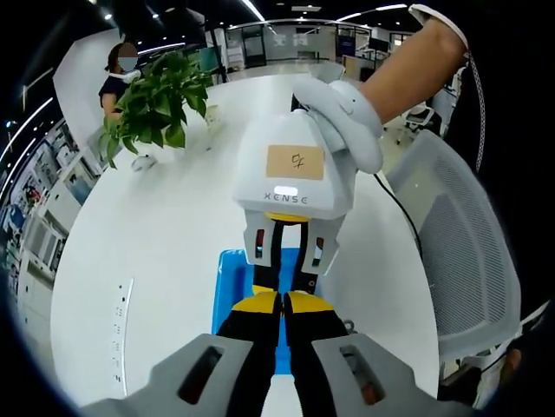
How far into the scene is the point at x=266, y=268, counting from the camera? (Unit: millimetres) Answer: About 162 millimetres
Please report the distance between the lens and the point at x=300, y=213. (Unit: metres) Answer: About 0.086 metres
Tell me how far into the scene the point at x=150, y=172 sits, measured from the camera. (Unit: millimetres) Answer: About 502 millimetres
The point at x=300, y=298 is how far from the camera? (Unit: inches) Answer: About 3.9 inches
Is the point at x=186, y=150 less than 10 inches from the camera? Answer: No
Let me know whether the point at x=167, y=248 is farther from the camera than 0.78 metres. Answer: No
